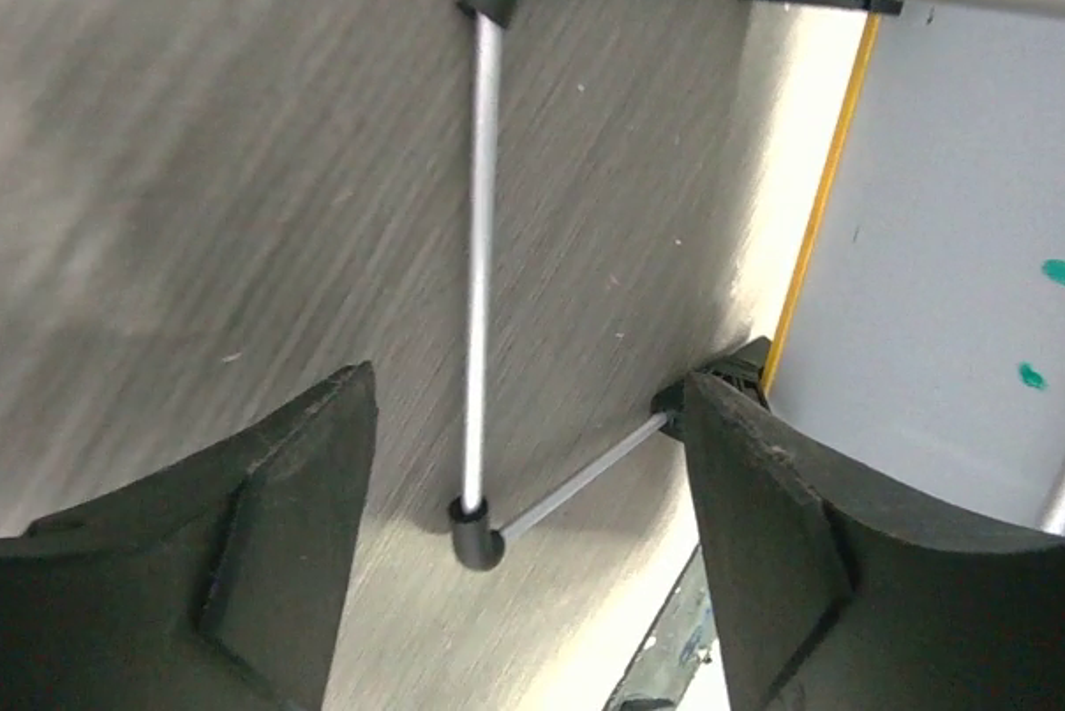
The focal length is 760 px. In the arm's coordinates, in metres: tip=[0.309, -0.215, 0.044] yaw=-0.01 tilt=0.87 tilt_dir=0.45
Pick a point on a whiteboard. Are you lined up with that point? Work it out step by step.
Whiteboard: at (1025, 124)
Going straight down, the gripper lands at: (429, 327)
Gap right in the picture ≈ 0.137 m
Gap up in the picture ≈ 0.030 m
Picture right, in the arm's axes = (cos(yaw), sin(yaw)) = (cos(-0.01), sin(-0.01)) = (1.000, -0.010)
Picture up, in the arm's axes = (-sin(yaw), cos(yaw)) = (0.010, 1.000)
Move = gap right × picture right + gap up × picture up = 0.137 × (1.000, -0.010) + 0.030 × (0.010, 1.000) = (0.137, 0.029) m
Target = tip + move = (0.309, -0.215) + (0.137, 0.029) = (0.446, -0.186) m
Distance to move = √(0.137² + 0.029²) = 0.140 m
Lined up (within 0.02 m)? 0.140 ≥ 0.02, so no
